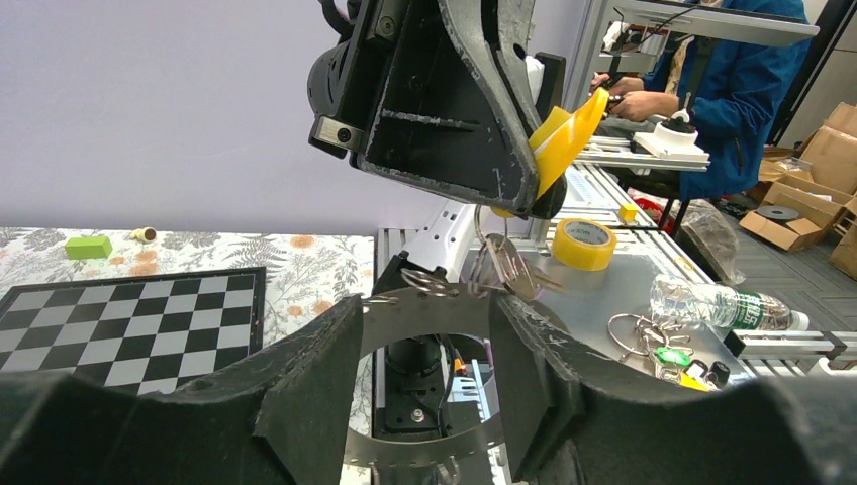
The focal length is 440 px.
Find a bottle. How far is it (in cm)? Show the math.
Position in the image: (697, 303)
Opposite edges: (651, 296), (807, 322)
Size in pixels = √((807 − 651)² + (322 − 296)²) = 158 px
Physical size ≈ 22.8 cm
Depth = focal length × physical size ÷ size in pixels = 440 × 22.8 ÷ 158 = 63.5 cm
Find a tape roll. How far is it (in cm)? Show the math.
Position in the image: (584, 239)
Opposite edges: (555, 236), (612, 253)
Size in pixels = √((612 − 555)² + (253 − 236)²) = 59 px
Physical size ≈ 10.0 cm
Depth = focal length × physical size ÷ size in pixels = 440 × 10.0 ÷ 59 = 74.6 cm
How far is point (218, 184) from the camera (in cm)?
72.7
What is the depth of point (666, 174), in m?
1.394
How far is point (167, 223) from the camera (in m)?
0.755
